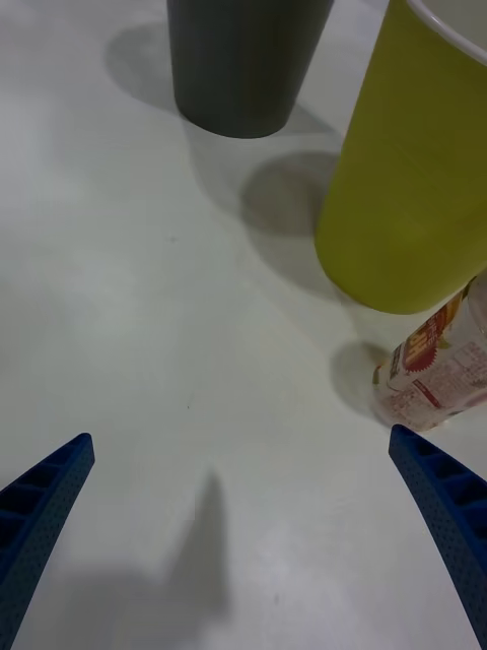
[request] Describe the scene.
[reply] A pale, smooth surface holds a dark gray tapered container and a yellow-green one near the top and right. A small printed item stands at the right edge, partly cut off. Two blue gripper fingers reach in from the lower corners.
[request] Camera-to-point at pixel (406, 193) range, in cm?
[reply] 28.4 centimetres
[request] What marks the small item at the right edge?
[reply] Printed text and a red emblem
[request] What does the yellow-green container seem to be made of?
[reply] Plastic or coated paper
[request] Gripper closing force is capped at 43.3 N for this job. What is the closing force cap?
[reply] The closing force is capped at 43.3 N.
